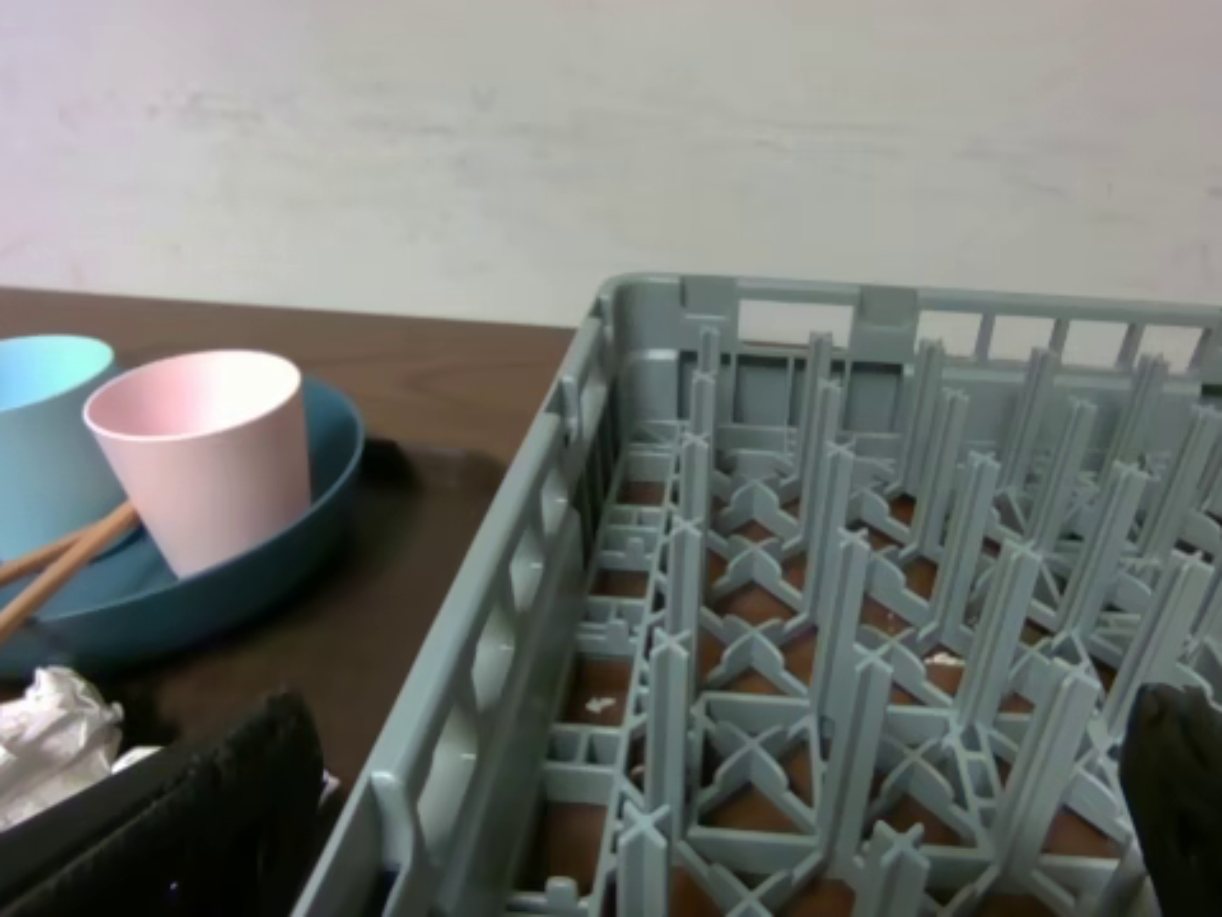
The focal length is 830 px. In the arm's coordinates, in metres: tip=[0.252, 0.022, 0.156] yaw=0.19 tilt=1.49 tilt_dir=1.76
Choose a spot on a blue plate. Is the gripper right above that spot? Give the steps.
Blue plate: at (131, 612)
Going straight down, the gripper lands: below the image
Offset right in the image ~ -0.197 m
Offset up in the image ~ 0.153 m
Image right, in the arm's axes = (cos(yaw), sin(yaw)) = (cos(0.19), sin(0.19)) = (0.982, 0.189)
Image up, in the arm's axes = (-sin(yaw), cos(yaw)) = (-0.189, 0.982)
Move = offset right * image right + offset up * image up = -0.197 * (0.982, 0.189) + 0.153 * (-0.189, 0.982) = (-0.222, 0.113) m
New position = tip + move = (0.252, 0.022) + (-0.222, 0.113) = (0.030, 0.135) m
Length of the move = sqrt((-0.222)**2 + 0.113**2) = 0.249 m
Lined up (within 0.02 m)? 0.249 >= 0.02, so no
